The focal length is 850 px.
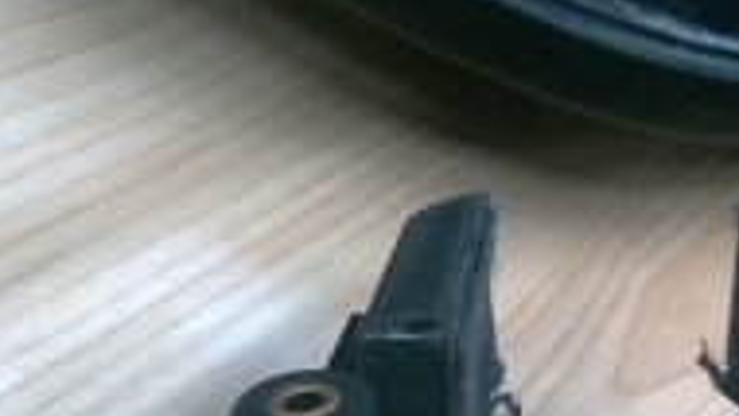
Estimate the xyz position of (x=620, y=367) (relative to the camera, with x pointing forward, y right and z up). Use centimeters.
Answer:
(14.1, 4.3, -2.8)

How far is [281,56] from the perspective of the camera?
0.557 feet

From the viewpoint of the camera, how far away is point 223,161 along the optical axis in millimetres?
153

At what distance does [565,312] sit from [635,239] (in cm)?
2.5

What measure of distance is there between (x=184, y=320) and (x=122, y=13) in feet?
0.215

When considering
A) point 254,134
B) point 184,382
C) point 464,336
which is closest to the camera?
point 464,336

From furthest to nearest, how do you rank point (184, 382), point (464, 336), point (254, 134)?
point (254, 134) → point (184, 382) → point (464, 336)

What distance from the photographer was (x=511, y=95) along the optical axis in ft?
0.575

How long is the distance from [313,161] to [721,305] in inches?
3.20

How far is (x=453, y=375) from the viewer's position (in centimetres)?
7.4

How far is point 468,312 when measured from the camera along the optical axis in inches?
3.16

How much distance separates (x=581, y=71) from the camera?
0.444ft

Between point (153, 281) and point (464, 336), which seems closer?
point (464, 336)

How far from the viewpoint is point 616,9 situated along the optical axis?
13.3 cm

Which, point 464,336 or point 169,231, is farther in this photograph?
point 169,231

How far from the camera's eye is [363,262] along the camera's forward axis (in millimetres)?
145

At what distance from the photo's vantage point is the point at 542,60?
0.136 meters

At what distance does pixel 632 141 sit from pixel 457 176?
0.042 meters

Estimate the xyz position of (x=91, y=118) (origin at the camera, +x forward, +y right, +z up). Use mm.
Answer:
(153, -45, 15)

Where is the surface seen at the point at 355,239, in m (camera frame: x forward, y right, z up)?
(0.148, -0.002, -0.005)

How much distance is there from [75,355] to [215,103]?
5.3cm
